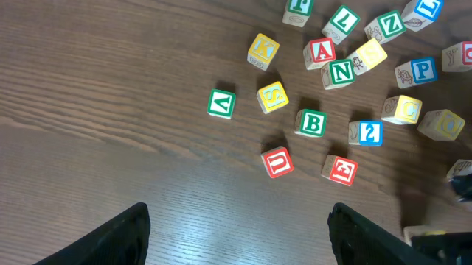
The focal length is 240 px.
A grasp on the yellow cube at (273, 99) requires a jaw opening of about 1.3 inches.
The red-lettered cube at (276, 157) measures 1.2 inches across.
